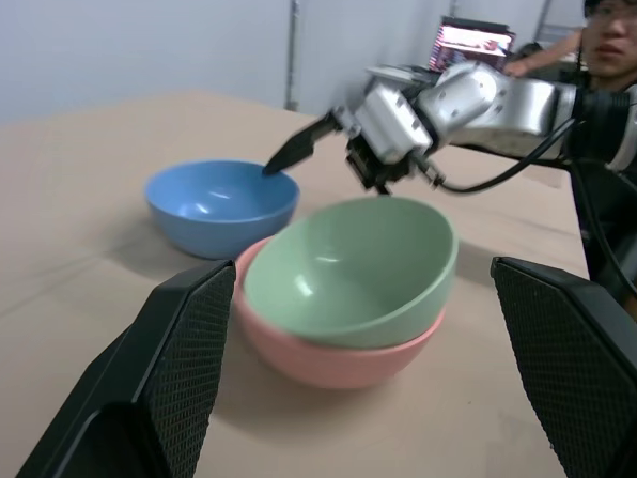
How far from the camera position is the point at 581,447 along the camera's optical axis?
0.067 m

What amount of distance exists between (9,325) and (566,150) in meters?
0.430

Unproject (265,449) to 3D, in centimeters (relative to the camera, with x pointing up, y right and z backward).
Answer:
(-10.9, -2.7, -21.6)

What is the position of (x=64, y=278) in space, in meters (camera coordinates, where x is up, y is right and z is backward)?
(-0.031, -0.200, -0.332)

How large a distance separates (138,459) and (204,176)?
0.388m

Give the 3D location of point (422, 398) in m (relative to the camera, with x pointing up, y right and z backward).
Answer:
(-0.096, 0.062, -0.250)

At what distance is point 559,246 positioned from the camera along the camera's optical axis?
437 millimetres

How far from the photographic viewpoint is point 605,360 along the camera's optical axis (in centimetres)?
6.1

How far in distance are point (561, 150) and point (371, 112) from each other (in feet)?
0.531

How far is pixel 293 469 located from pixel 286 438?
1.7 cm

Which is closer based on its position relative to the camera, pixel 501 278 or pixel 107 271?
pixel 501 278

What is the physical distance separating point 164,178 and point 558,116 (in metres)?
0.347

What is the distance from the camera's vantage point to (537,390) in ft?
0.265

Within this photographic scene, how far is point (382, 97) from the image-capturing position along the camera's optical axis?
0.968 ft

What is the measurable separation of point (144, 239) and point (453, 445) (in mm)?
304

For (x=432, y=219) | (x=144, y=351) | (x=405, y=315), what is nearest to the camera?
(x=144, y=351)

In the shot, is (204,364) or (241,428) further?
(241,428)

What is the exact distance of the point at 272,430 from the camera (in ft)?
0.741

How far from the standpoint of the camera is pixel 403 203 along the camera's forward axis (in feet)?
0.978

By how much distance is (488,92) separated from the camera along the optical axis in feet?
1.060

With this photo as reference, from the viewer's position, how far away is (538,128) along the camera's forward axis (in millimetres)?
320

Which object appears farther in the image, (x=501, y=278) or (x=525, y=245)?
(x=525, y=245)

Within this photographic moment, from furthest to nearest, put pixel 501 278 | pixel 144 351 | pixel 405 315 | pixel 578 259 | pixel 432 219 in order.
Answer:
1. pixel 578 259
2. pixel 432 219
3. pixel 405 315
4. pixel 501 278
5. pixel 144 351
